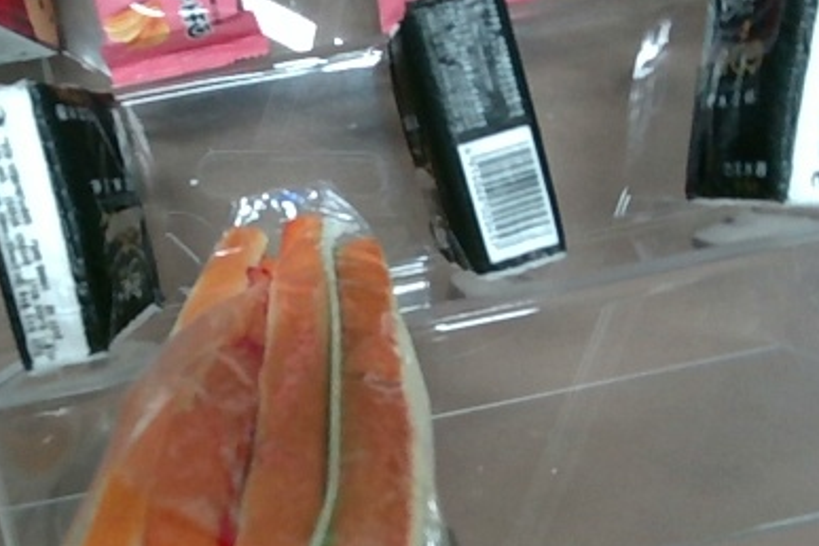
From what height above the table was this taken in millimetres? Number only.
354
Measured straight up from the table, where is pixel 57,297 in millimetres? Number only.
142
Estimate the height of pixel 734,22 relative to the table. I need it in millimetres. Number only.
116
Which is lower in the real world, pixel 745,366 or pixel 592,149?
pixel 592,149
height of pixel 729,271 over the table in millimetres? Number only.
144
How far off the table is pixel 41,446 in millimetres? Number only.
148
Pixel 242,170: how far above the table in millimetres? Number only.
0
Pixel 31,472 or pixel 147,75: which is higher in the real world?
pixel 31,472
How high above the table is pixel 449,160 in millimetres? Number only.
140
